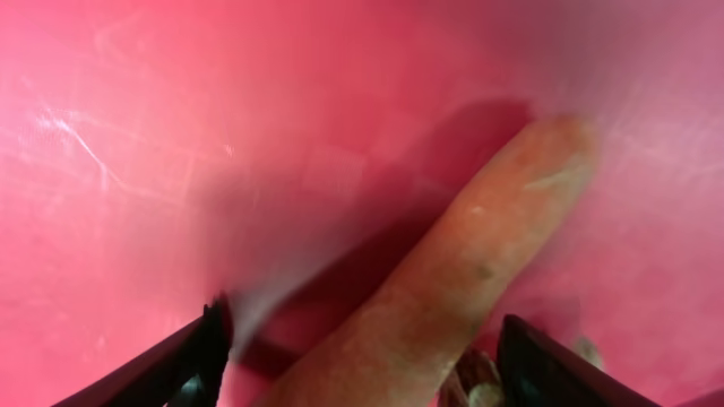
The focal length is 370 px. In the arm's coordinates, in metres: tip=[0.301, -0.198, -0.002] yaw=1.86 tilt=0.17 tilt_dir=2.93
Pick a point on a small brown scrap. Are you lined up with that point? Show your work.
Small brown scrap: at (481, 388)
Spot straight below the gripper: (359, 334)
Offset right in the picture: about 0.031 m
Offset up in the picture: about -0.014 m
Picture right, in the arm's axes = (cos(yaw), sin(yaw)) = (cos(1.86), sin(1.86)) = (-0.285, 0.958)
Picture up, in the arm's axes = (-sin(yaw), cos(yaw)) = (-0.958, -0.285)
Move = offset right * picture right + offset up * picture up = 0.031 * (-0.285, 0.958) + (-0.014) * (-0.958, -0.285) = (0.005, 0.034) m
Target = tip + move = (0.301, -0.198) + (0.005, 0.034) = (0.306, -0.164) m
Distance to move = sqrt(0.005^2 + 0.034^2) = 0.034 m
Lined up (within 0.02 m)? 0.034 >= 0.02, so no
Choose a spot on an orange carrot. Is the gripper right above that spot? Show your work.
Orange carrot: at (454, 282)
Spot straight below the gripper: (359, 334)
Offset right in the picture: about 0.018 m
Offset up in the picture: about 0.023 m
Picture right, in the arm's axes = (cos(yaw), sin(yaw)) = (cos(1.86), sin(1.86)) = (-0.285, 0.958)
Picture up, in the arm's axes = (-sin(yaw), cos(yaw)) = (-0.958, -0.285)
Move = offset right * picture right + offset up * picture up = 0.018 * (-0.285, 0.958) + 0.023 * (-0.958, -0.285) = (-0.027, 0.011) m
Target = tip + move = (0.301, -0.198) + (-0.027, 0.011) = (0.274, -0.187) m
Distance to move = sqrt((-0.027)^2 + 0.011^2) = 0.029 m
Lined up (within 0.02 m)? 0.029 >= 0.02, so no
